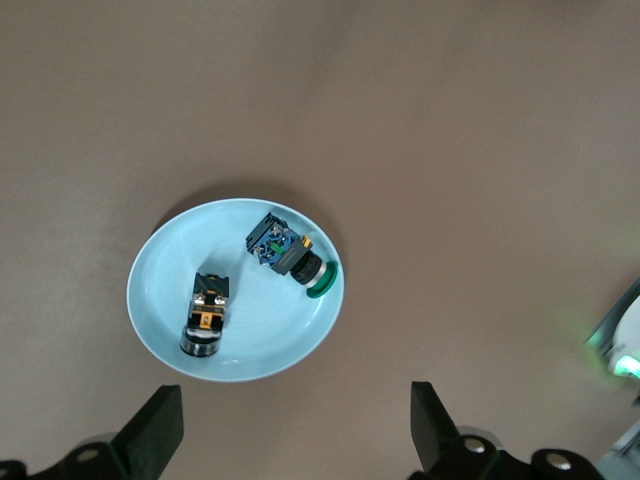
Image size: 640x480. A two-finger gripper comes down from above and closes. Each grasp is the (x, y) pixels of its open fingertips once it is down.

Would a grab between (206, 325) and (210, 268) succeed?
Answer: No

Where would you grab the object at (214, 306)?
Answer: [[175, 305], [234, 312]]

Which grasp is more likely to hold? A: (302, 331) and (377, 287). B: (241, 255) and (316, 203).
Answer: B

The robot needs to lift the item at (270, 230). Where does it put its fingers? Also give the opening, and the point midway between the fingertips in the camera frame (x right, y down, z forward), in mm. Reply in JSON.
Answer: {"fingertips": [[292, 288], [350, 281]], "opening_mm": 56, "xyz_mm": [-1, 38, 364]}

